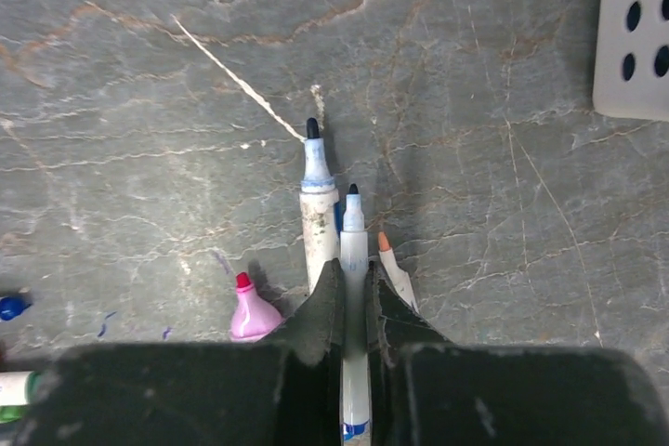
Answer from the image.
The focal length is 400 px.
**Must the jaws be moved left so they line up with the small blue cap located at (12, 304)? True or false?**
true

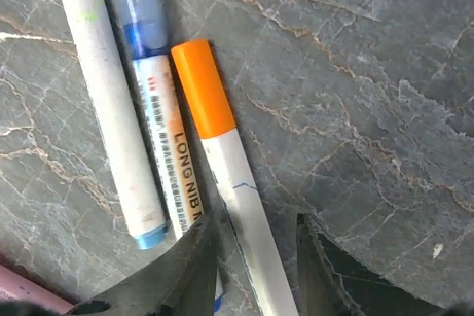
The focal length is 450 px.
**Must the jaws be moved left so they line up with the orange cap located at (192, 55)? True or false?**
true

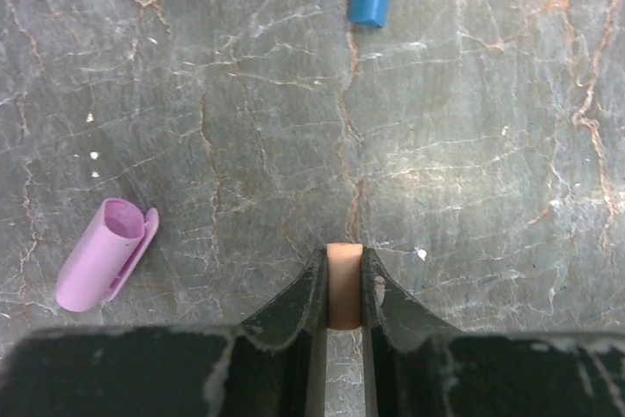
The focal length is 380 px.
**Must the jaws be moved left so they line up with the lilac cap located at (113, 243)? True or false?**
true

